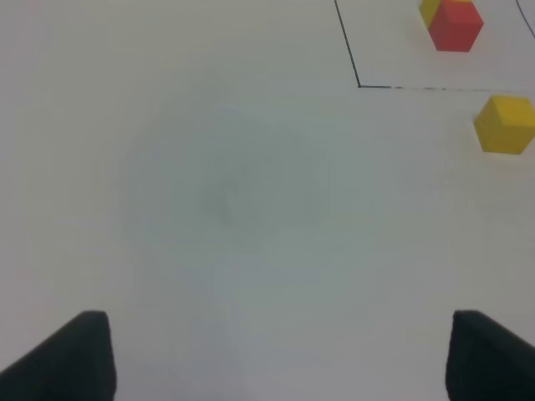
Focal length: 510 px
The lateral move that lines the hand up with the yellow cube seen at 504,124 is 215 mm to the right.
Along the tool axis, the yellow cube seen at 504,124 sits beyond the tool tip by 364 mm.
